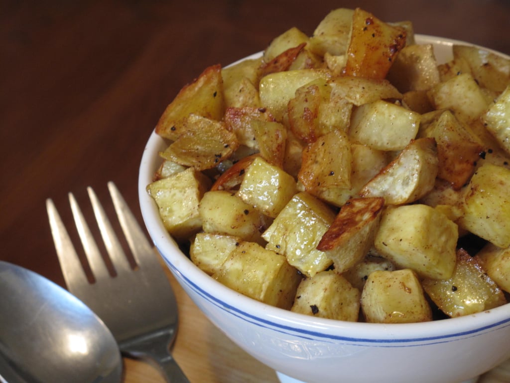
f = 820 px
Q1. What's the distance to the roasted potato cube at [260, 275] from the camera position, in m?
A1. The camera is 0.218 metres from the roasted potato cube at [260, 275].

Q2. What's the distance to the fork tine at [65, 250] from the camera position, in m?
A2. The camera is 0.304 metres from the fork tine at [65, 250].

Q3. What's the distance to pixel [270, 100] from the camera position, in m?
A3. The camera is 0.249 metres from pixel [270, 100].

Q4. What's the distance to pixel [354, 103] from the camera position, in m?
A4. The camera is 0.228 metres from pixel [354, 103].

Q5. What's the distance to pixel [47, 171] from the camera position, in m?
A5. The camera is 0.403 metres from pixel [47, 171].

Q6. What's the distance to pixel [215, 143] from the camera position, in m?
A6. The camera is 0.244 metres from pixel [215, 143].

